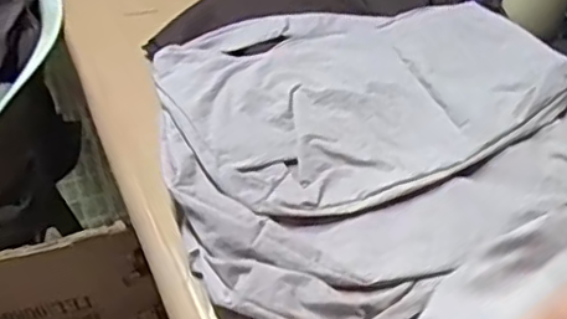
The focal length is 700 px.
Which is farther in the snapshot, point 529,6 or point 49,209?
point 49,209

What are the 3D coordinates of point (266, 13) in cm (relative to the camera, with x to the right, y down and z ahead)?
(-1.9, -17.4, 84.2)

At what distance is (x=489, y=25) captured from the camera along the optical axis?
741mm

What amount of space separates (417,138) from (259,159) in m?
0.146

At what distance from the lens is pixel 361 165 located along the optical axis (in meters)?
0.630

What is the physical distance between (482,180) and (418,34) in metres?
0.224

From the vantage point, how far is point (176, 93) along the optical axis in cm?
67.1

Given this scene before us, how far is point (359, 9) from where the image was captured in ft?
2.803

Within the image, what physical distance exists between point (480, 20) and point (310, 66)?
0.663 ft

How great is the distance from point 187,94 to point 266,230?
190mm

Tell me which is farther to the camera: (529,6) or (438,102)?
(529,6)

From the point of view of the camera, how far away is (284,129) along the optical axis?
650mm

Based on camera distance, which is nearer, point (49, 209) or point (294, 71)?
point (294, 71)

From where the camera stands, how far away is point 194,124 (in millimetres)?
645

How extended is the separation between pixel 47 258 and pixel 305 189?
342mm

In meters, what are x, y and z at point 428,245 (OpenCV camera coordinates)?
(0.119, 0.070, 0.561)

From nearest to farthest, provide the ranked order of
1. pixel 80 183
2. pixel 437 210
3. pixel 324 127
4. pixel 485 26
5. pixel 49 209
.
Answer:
pixel 437 210
pixel 324 127
pixel 485 26
pixel 49 209
pixel 80 183

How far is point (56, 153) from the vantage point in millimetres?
1114

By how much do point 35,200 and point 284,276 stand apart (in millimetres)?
662

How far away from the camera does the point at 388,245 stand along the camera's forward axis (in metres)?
0.560

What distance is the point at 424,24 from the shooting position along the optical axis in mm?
764

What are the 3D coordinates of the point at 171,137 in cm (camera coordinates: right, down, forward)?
(-9.9, -2.0, 64.2)

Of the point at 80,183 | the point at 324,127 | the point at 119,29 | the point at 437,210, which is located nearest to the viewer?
the point at 437,210
